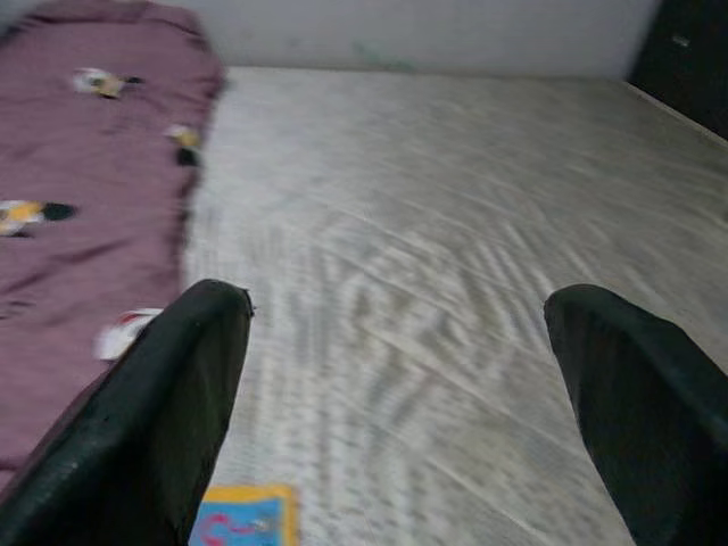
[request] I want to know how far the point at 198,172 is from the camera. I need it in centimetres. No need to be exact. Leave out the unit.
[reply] 79
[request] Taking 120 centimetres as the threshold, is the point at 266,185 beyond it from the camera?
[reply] no
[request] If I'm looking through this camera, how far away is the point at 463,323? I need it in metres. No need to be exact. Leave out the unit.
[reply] 0.57
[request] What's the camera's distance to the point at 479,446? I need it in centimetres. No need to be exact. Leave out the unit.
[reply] 45
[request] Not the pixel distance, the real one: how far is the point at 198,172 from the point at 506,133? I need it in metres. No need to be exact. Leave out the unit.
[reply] 0.67
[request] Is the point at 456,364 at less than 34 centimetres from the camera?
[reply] no
